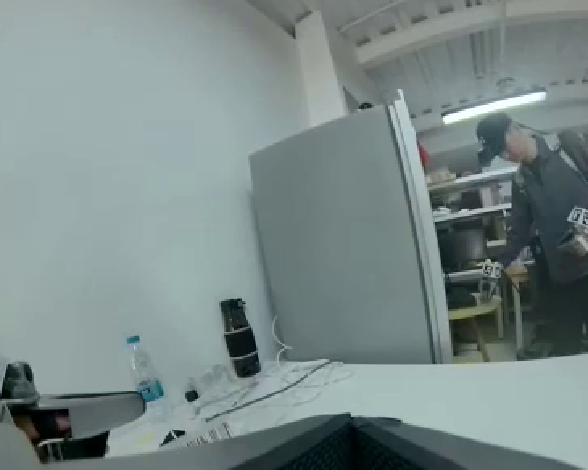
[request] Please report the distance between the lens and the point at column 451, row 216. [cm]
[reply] About 273.7 cm from the camera.
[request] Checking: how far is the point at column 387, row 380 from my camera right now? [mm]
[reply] 462 mm, roughly.
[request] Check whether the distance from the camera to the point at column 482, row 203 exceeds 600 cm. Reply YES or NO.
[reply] NO
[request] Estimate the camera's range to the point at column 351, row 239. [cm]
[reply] About 69.7 cm from the camera.
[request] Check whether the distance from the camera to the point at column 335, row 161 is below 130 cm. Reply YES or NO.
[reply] YES
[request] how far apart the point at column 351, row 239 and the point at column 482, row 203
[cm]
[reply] Approximately 305.1 cm.
